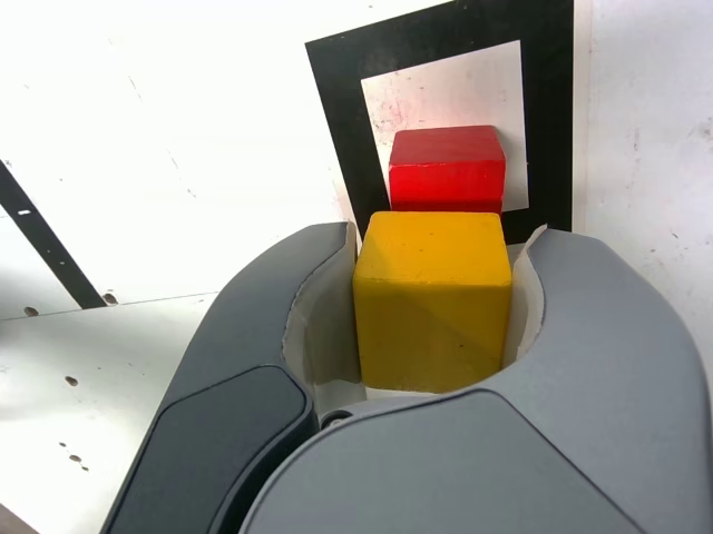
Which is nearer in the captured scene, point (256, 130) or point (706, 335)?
point (256, 130)

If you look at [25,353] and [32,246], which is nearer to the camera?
[32,246]

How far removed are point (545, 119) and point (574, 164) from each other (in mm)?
24

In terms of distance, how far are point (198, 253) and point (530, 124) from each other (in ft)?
0.575

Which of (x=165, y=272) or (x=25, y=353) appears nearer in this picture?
(x=165, y=272)

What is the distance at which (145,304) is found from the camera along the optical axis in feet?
0.868

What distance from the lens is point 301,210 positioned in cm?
21.3

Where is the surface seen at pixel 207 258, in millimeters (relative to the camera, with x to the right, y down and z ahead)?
(-80, -5, 238)

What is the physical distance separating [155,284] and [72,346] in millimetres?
100

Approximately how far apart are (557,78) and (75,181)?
0.754ft

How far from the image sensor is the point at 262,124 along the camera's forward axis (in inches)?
7.52

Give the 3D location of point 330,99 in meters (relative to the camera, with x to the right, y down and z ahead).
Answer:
(-0.009, -0.070, 0.181)

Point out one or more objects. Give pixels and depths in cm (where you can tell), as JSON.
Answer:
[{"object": "yellow cube", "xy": [432, 300]}, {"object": "red cube", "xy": [446, 167], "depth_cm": 14.9}]

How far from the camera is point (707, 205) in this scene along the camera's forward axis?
7.29 inches

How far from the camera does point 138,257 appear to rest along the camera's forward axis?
244 millimetres

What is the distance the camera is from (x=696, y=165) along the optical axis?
6.95 inches

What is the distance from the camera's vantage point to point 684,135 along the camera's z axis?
0.560 ft

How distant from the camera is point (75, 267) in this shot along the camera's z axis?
0.255m
